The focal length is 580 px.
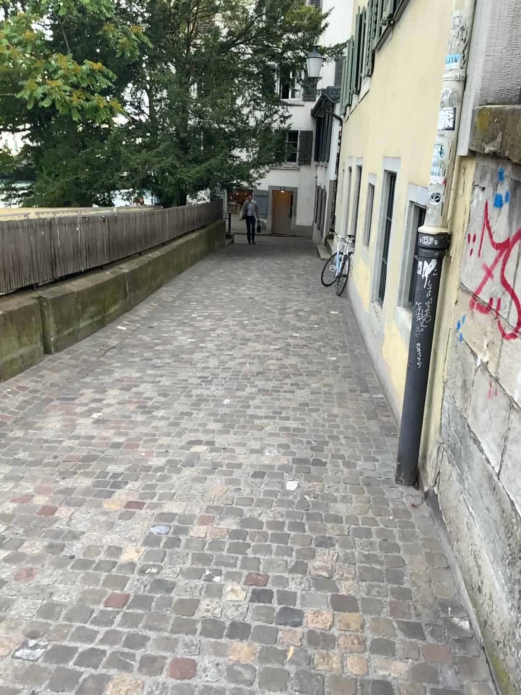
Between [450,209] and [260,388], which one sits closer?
[450,209]

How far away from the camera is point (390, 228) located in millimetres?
4840

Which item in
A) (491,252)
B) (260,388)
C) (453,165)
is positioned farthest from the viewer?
(260,388)

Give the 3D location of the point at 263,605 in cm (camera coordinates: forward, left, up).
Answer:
(220, -1, -101)

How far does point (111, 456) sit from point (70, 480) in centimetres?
34

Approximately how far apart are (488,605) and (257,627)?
2.62ft

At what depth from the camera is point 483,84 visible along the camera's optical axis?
247 cm

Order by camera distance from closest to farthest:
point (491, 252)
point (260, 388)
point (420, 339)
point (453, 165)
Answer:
1. point (491, 252)
2. point (453, 165)
3. point (420, 339)
4. point (260, 388)

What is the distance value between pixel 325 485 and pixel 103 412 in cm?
178

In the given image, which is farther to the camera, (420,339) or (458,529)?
(420,339)

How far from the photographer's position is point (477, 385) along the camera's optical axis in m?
2.21

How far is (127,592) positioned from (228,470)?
44.5 inches

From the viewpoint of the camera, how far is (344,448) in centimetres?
360

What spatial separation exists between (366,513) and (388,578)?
0.49 meters

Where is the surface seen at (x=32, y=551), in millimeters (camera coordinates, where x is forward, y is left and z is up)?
(2516, 986, -917)

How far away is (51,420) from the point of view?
3.94 metres

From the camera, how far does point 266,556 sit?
2.50 meters

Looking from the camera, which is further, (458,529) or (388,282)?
(388,282)

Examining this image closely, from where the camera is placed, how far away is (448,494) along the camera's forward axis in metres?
2.47

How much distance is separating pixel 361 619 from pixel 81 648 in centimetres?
100

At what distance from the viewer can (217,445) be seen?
3641 mm

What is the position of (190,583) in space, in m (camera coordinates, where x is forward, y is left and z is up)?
(2.32, 0.28, -0.98)

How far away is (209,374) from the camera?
4.98 meters
